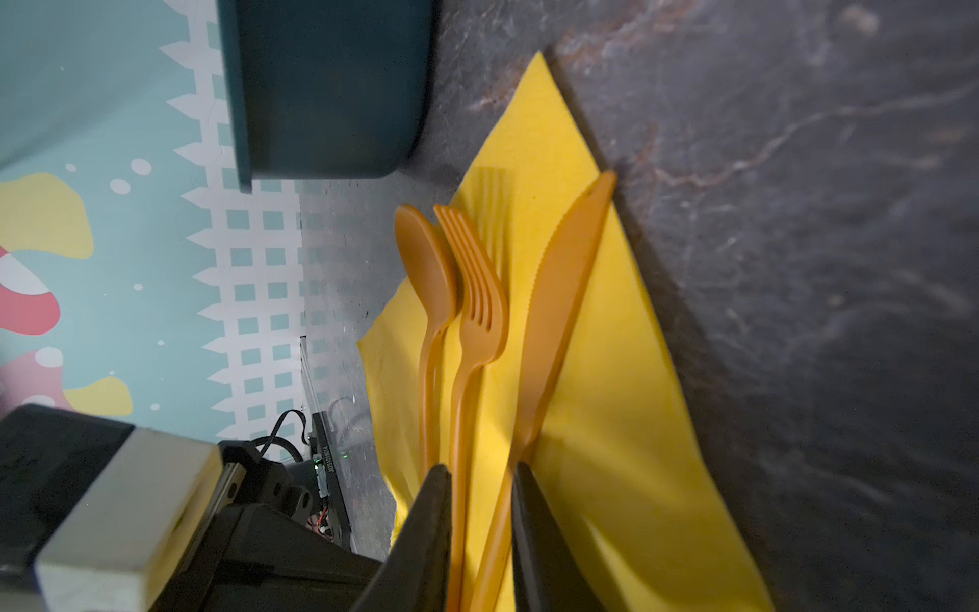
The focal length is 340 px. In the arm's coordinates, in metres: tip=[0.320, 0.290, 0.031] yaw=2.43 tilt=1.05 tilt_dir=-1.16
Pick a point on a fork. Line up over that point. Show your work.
Fork: pixel (484, 315)
Where the gripper would land: (521, 469)
Error right in the image ≈ -0.012 m
Error up in the image ≈ 0.043 m
Image right, in the arm's axes = (cos(yaw), sin(yaw)) = (cos(2.43), sin(2.43)) = (-0.757, 0.653)
Image up, in the arm's axes = (-sin(yaw), cos(yaw)) = (-0.653, -0.757)
Move = error right · image right + error up · image up = -0.012 · (-0.757, 0.653) + 0.043 · (-0.653, -0.757) = (-0.019, -0.040) m
New position = tip + move = (0.320, 0.290) + (-0.019, -0.040) = (0.301, 0.250) m
Distance to move = √((-0.019)² + (-0.040)²) = 0.044 m
Lined up already (within 0.02 m)? 0.044 ≥ 0.02, so no
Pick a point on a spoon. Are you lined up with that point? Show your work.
Spoon: pixel (426, 256)
Where the gripper would land: (521, 469)
Error right in the image ≈ -0.035 m
Error up in the image ≈ 0.060 m
Image right, in the arm's axes = (cos(yaw), sin(yaw)) = (cos(2.43), sin(2.43)) = (-0.757, 0.653)
Image up, in the arm's axes = (-sin(yaw), cos(yaw)) = (-0.653, -0.757)
Move = error right · image right + error up · image up = -0.035 · (-0.757, 0.653) + 0.060 · (-0.653, -0.757) = (-0.013, -0.068) m
New position = tip + move = (0.320, 0.290) + (-0.013, -0.068) = (0.307, 0.222) m
Distance to move = √((-0.013)² + (-0.068)²) = 0.069 m
Lined up (within 0.02 m)? 0.069 ≥ 0.02, so no
